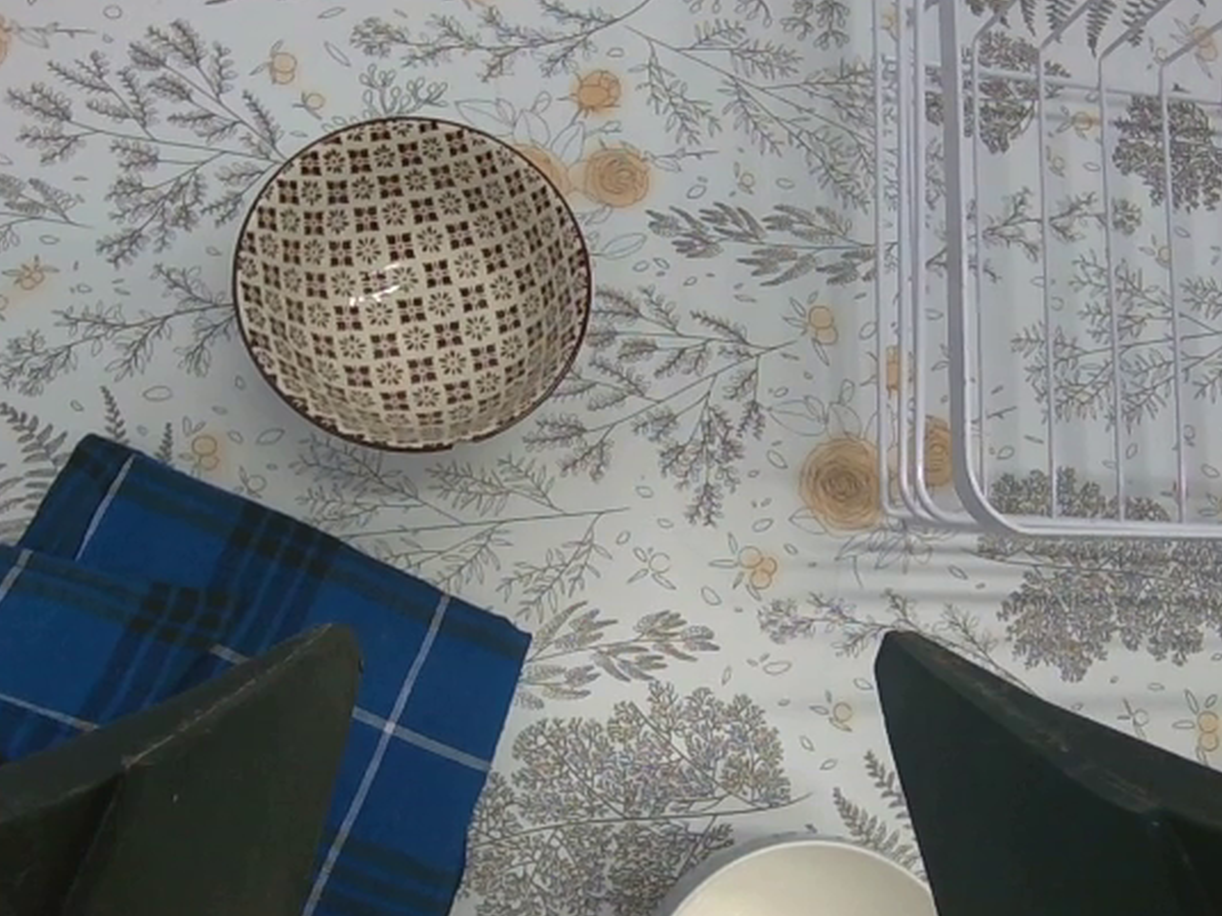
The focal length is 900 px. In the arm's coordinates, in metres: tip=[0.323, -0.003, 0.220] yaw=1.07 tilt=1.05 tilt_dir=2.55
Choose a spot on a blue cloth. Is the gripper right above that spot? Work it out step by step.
Blue cloth: at (122, 519)
Going straight down, the gripper lands at: (543, 674)
Offset right in the picture ≈ -0.151 m
Offset up in the picture ≈ 0.052 m
Picture right, in the arm's axes = (cos(yaw), sin(yaw)) = (cos(1.07), sin(1.07)) = (0.480, 0.877)
Picture up, in the arm's axes = (-sin(yaw), cos(yaw)) = (-0.877, 0.480)
Move = offset right × picture right + offset up × picture up = -0.151 × (0.480, 0.877) + 0.052 × (-0.877, 0.480) = (-0.118, -0.107) m
Goal = tip + move = (0.323, -0.003) + (-0.118, -0.107) = (0.205, -0.110) m
Length of the move = √((-0.118)² + (-0.107)²) = 0.159 m
Lined up (within 0.02 m)? 0.159 ≥ 0.02, so no
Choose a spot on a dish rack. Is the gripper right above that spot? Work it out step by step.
Dish rack: at (1127, 236)
Going straight down, the gripper lands at: (543, 674)
Offset right in the picture ≈ 0.260 m
Offset up in the picture ≈ 0.198 m
Picture right, in the arm's axes = (cos(yaw), sin(yaw)) = (cos(1.07), sin(1.07)) = (0.480, 0.877)
Picture up, in the arm's axes = (-sin(yaw), cos(yaw)) = (-0.877, 0.480)
Move = offset right × picture right + offset up × picture up = 0.260 × (0.480, 0.877) + 0.198 × (-0.877, 0.480) = (-0.049, 0.323) m
Goal = tip + move = (0.323, -0.003) + (-0.049, 0.323) = (0.274, 0.320) m
Length of the move = √((-0.049)² + 0.323²) = 0.327 m
Lined up (within 0.02 m)? 0.327 ≥ 0.02, so no
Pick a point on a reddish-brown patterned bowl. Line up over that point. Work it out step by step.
Reddish-brown patterned bowl: at (416, 270)
Going straight down, the gripper lands at: (543, 674)
Offset right in the picture ≈ -0.053 m
Offset up in the picture ≈ 0.153 m
Picture right, in the arm's axes = (cos(yaw), sin(yaw)) = (cos(1.07), sin(1.07)) = (0.480, 0.877)
Picture up, in the arm's axes = (-sin(yaw), cos(yaw)) = (-0.877, 0.480)
Move = offset right × picture right + offset up × picture up = -0.053 × (0.480, 0.877) + 0.153 × (-0.877, 0.480) = (-0.160, 0.027) m
Goal = tip + move = (0.323, -0.003) + (-0.160, 0.027) = (0.163, 0.024) m
Length of the move = √((-0.160)² + 0.027²) = 0.162 m
Lined up before the move (within 0.02 m)? 0.162 ≥ 0.02, so no
